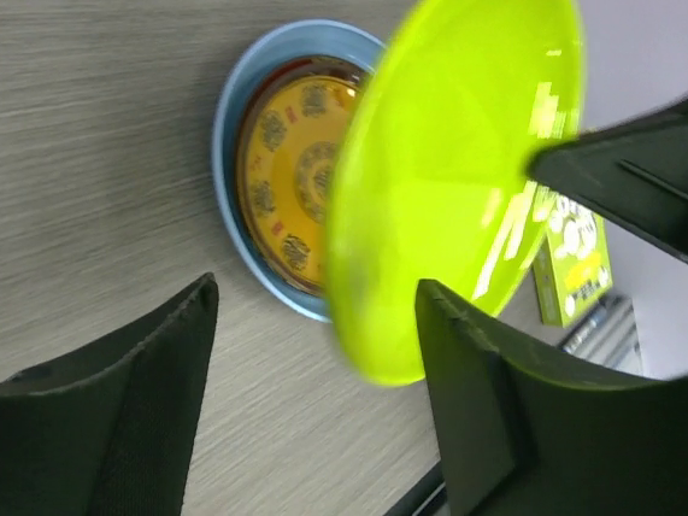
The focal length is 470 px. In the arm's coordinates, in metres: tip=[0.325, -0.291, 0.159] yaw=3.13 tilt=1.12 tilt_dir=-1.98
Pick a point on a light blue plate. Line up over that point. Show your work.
Light blue plate: pixel (294, 40)
Going straight down, the gripper lands at: (320, 287)
Error right in the picture ≈ 0.068 m, ignoring height (the point only appears left of the landing spot because of the viewpoint)
Error up in the picture ≈ 0.149 m
Picture right, in the arm's axes = (cos(yaw), sin(yaw)) = (cos(3.13), sin(3.13)) = (-1.000, 0.012)
Picture up, in the arm's axes = (-sin(yaw), cos(yaw)) = (-0.012, -1.000)
Move = error right · picture right + error up · picture up = 0.068 · (-1.000, 0.012) + 0.149 · (-0.012, -1.000) = (-0.070, -0.148) m
Goal = tip + move = (0.325, -0.291) + (-0.070, -0.148) = (0.255, -0.439) m
Distance to move = √((-0.070)² + (-0.148)²) = 0.164 m
Lined up already (within 0.02 m)? 0.164 ≥ 0.02, so no
